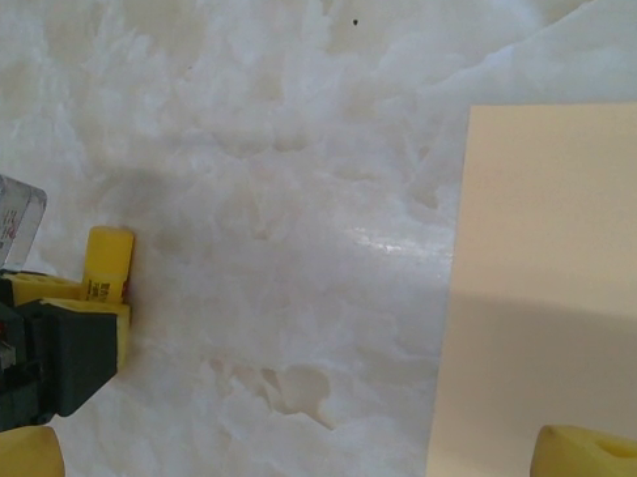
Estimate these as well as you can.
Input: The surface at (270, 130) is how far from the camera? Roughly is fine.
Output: 25 cm
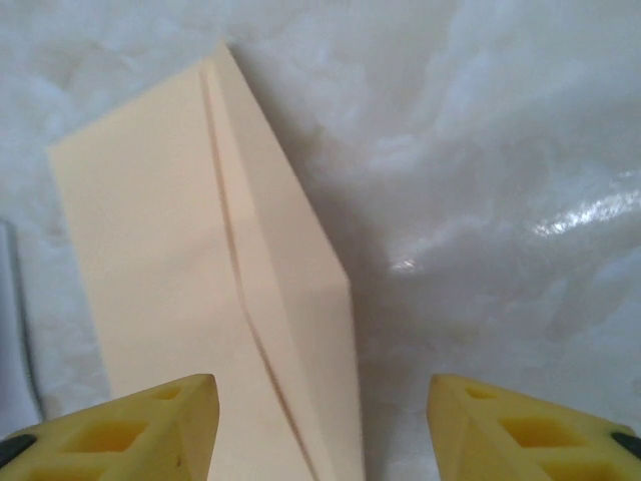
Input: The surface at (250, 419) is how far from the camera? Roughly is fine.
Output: 17 cm
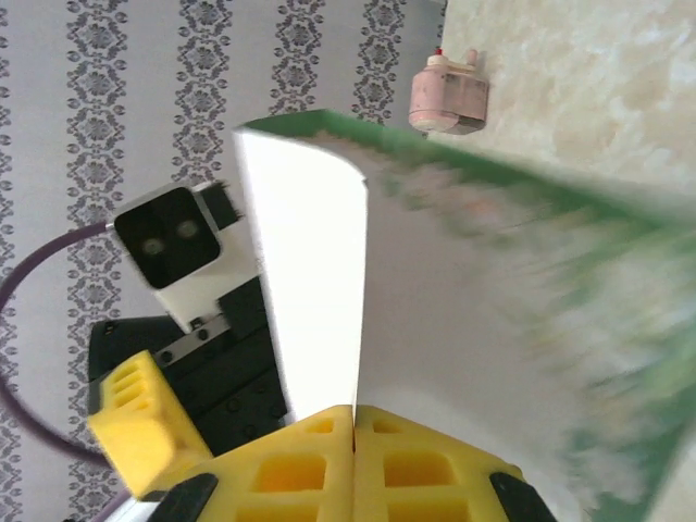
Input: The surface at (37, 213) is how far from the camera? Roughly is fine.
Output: 59 cm
